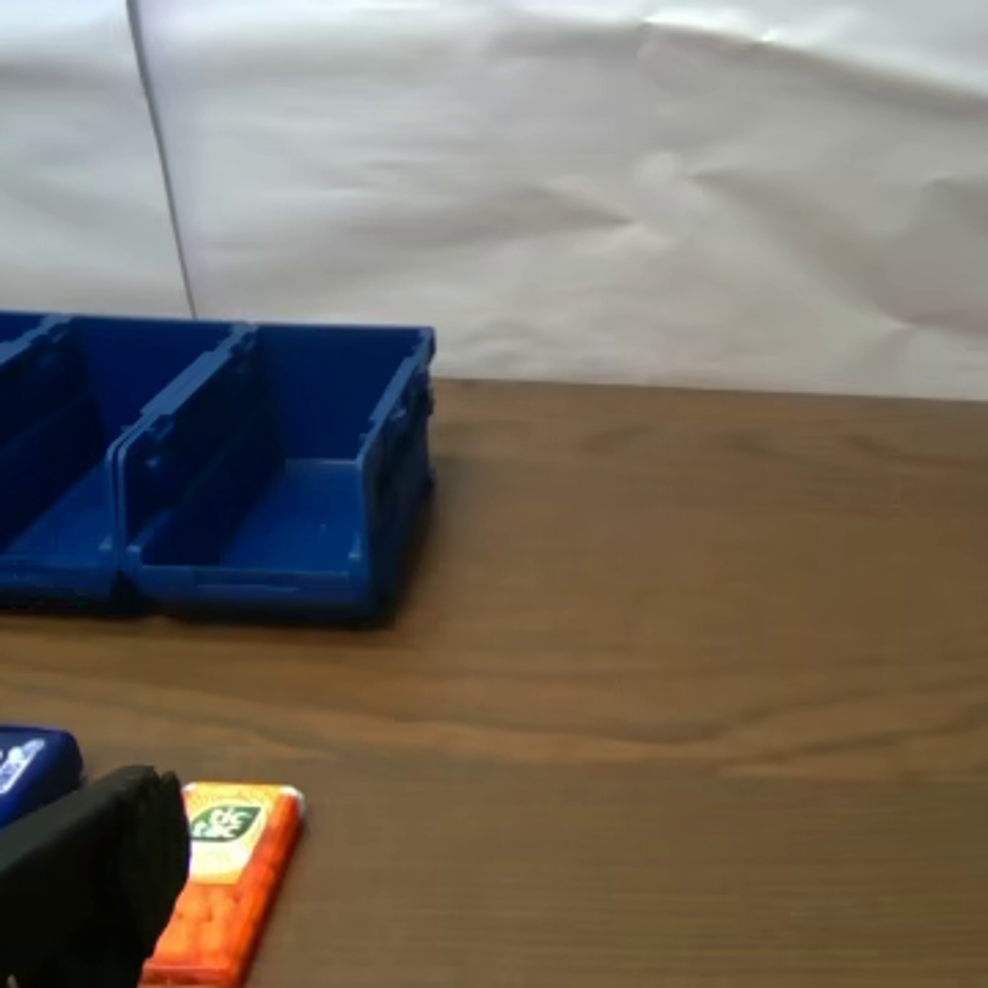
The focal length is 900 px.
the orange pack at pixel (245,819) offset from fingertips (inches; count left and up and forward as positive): (4.5, -5.6, 4.7)
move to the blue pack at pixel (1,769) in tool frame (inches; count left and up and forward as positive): (7.5, -5.1, 5.0)
